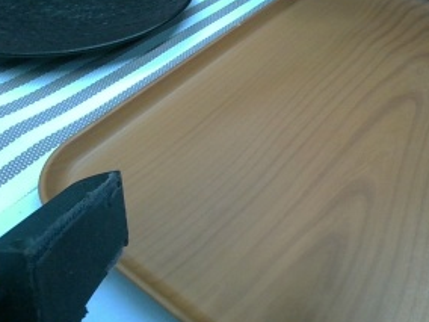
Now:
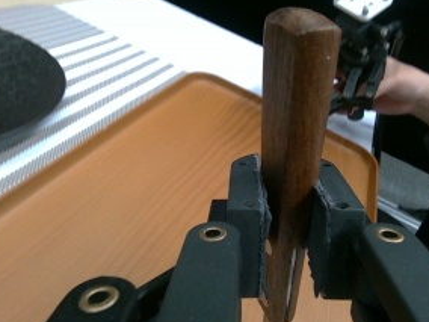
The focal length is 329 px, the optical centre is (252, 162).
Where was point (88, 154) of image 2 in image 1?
[223, 54]
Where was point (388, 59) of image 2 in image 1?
out of view
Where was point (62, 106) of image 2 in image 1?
[194, 12]
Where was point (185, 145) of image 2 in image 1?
[327, 44]
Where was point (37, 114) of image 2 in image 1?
[171, 12]
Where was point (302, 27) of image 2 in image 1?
moved
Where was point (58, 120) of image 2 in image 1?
[191, 24]
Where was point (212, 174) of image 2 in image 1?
[364, 73]
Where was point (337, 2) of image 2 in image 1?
out of view
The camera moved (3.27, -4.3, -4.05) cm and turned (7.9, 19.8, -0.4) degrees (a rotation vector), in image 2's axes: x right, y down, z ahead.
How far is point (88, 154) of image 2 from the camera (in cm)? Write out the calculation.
Match in image 1: (223, 54)
Lens distortion: small
Without the rotation = (223, 54) rotated by (-7.9, -19.8, 0.4) degrees = (104, 94)
Disparity in y = 94 − 154 = -60 px
Pixels from centre = 94 − 162 = -68 px
Depth = (focal length × move down − pixels from centre × move ahead) / disparity = (329 × (-4.3) − (-68) × (-4.05)) / (-60) = (-1414.7 − 275.4) / (-60) = -1690.1 / (-60) = 28.2 cm
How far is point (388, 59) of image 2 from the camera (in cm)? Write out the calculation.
Match in image 1: out of view, so can't triangulate
Estimated depth ≈ 37.9 cm
